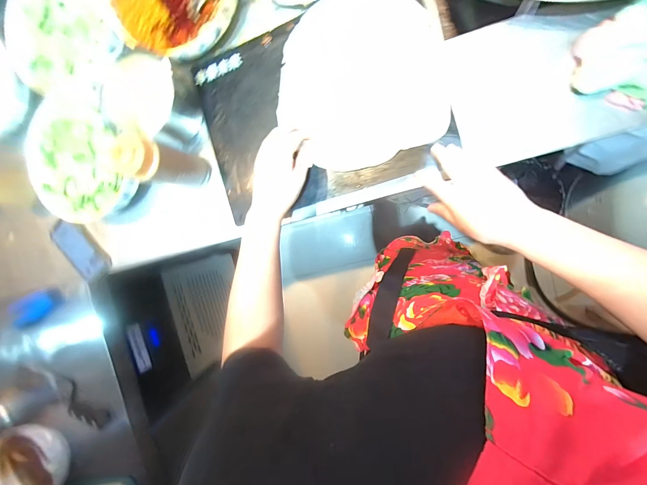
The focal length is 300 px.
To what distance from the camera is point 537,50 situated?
43.6cm

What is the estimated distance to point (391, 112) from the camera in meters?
0.510

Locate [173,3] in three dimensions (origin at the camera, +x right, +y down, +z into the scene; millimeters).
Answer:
(-254, -406, 509)

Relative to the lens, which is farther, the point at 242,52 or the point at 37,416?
the point at 37,416

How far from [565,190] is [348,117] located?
784mm

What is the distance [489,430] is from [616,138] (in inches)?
29.07

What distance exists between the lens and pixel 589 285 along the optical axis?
0.962 feet

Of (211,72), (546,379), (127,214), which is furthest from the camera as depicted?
(127,214)

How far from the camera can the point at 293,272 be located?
4.496 feet

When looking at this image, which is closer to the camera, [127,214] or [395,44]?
[395,44]

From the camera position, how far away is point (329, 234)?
1.357 meters

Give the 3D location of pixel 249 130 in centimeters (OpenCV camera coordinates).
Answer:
(-13.1, -19.7, 52.6)

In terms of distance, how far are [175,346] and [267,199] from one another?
657mm

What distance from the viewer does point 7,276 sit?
0.710 metres

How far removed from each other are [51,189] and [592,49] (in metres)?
0.925

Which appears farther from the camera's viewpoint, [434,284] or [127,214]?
[127,214]

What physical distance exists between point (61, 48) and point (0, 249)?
0.462 meters

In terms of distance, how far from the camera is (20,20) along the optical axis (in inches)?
23.13

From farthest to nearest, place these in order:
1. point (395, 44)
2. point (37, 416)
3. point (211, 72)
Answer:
point (37, 416)
point (211, 72)
point (395, 44)

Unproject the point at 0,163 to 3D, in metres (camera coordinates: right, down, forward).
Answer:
(-0.693, -0.170, 0.641)

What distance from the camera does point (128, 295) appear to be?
72.8 cm

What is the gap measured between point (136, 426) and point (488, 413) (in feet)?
2.784

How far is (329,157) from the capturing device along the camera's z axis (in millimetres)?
501
